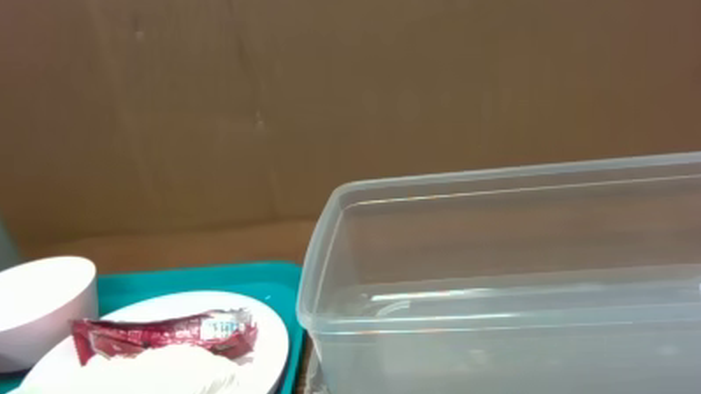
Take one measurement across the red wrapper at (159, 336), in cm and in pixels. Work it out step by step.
True span ≈ 13.4 cm
Edges: (74, 341), (255, 332)
Span in pixels = √((255 − 74)² + (341 − 332)²) = 181 px
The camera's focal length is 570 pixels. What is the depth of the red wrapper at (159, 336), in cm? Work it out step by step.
Distance = focal length × true span / span in pixels = 570 × 13.4 / 181 = 42.2 cm
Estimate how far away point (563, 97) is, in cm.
55.8
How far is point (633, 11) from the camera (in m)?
0.516
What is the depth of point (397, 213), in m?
0.427
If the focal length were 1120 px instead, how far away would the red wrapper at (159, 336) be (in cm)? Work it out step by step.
Distance = focal length × true span / span in pixels = 1120 × 13.4 / 181 = 82.9 cm
